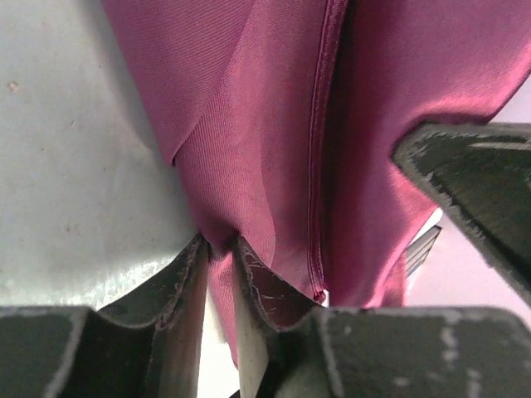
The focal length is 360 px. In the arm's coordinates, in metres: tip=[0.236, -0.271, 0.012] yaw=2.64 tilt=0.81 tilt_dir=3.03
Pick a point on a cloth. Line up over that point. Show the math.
Cloth: at (288, 86)
Going straight down, the gripper lands at: (214, 242)
Gap right in the picture ≈ 0.031 m
Gap up in the picture ≈ 0.060 m
Picture right, in the arm's axes = (cos(yaw), sin(yaw)) = (cos(2.64), sin(2.64)) = (-0.877, 0.481)
Picture up, in the arm's axes = (-sin(yaw), cos(yaw)) = (-0.481, -0.877)
Move = gap right * picture right + gap up * picture up = 0.031 * (-0.877, 0.481) + 0.060 * (-0.481, -0.877) = (-0.056, -0.038) m
New position = tip + move = (0.236, -0.271) + (-0.056, -0.038) = (0.180, -0.309) m
Distance to move = sqrt((-0.056)^2 + (-0.038)^2) = 0.068 m
Lined up before the move (within 0.02 m)? 0.068 >= 0.02, so no
